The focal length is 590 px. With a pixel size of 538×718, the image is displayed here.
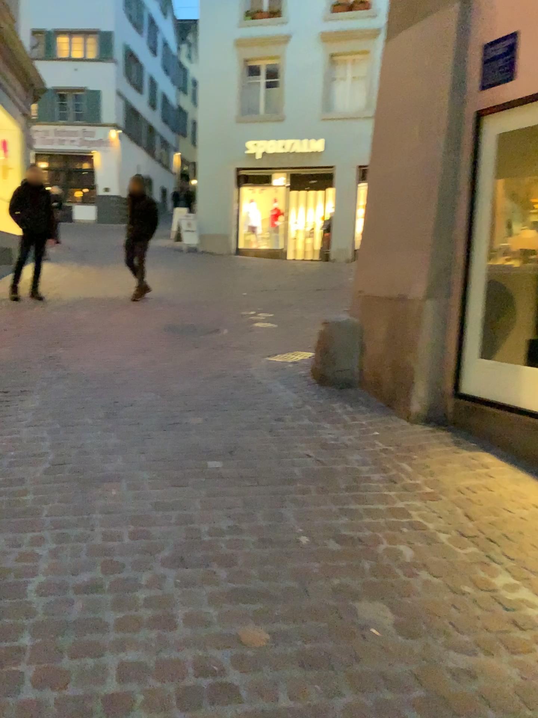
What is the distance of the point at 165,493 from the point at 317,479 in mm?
758

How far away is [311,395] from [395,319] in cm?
80

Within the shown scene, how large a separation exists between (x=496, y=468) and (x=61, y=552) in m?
2.29

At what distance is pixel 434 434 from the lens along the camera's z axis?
3.74 m

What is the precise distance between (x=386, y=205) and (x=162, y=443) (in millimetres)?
2402

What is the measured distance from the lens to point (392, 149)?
4281 mm

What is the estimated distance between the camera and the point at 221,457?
3.10 metres

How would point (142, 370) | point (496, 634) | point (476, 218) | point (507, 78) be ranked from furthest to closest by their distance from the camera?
point (142, 370) > point (476, 218) > point (507, 78) > point (496, 634)

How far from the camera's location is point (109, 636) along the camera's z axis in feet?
5.71

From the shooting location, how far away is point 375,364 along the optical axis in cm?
438

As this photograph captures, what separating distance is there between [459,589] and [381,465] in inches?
41.4

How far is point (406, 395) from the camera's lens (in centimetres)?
403

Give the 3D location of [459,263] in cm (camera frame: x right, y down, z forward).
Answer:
(125, -57, 388)

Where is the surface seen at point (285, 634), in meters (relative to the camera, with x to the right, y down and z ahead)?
(0.06, 0.87, 1.83)

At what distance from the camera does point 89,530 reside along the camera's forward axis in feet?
7.55

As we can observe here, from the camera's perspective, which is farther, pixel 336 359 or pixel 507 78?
pixel 336 359

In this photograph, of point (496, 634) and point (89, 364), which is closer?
point (496, 634)

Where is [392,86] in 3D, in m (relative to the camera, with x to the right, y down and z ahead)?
(0.90, -1.91, 4.29)

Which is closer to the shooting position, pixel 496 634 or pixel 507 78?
pixel 496 634

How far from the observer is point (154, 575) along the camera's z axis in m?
2.06

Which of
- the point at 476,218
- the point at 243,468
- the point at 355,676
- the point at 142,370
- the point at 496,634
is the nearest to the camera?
the point at 355,676

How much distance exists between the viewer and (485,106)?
143 inches

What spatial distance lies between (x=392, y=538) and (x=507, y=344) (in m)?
2.04
